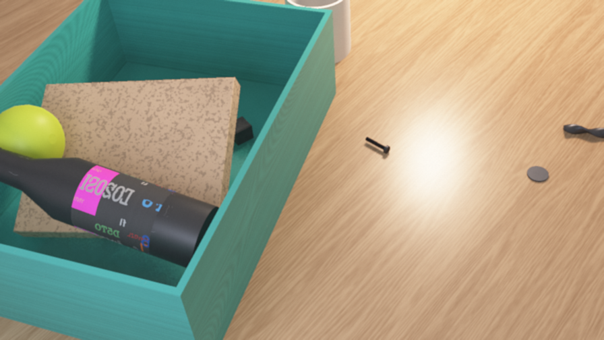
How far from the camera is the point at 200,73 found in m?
0.914

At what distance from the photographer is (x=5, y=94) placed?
2.394 feet

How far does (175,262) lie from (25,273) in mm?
124

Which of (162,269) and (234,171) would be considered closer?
(162,269)

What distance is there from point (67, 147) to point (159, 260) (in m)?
0.153

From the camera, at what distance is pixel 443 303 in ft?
2.114

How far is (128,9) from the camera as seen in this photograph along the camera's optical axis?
34.47 inches

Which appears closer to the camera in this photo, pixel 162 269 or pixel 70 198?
pixel 70 198

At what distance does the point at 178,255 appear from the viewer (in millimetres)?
593

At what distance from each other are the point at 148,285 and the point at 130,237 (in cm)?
7.8

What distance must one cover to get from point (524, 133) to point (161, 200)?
0.430 metres

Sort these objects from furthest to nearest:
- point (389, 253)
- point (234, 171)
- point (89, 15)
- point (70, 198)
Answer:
point (89, 15) > point (234, 171) > point (389, 253) > point (70, 198)

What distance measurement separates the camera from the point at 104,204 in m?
0.598

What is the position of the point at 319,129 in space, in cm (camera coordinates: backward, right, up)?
(-82.4, 2.0, 4.8)

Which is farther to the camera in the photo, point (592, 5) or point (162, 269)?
point (592, 5)

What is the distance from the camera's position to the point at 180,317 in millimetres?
549

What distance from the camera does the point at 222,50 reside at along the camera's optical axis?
0.874 metres

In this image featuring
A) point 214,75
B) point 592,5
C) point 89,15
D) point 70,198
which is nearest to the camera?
point 70,198

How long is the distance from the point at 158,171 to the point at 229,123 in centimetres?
8.4

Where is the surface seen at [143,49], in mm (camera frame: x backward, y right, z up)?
(-917, -208, 158)

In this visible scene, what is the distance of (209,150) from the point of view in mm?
685

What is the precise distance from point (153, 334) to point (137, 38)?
0.454m

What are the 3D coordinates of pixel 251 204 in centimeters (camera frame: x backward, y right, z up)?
(-64.2, -4.6, -3.1)
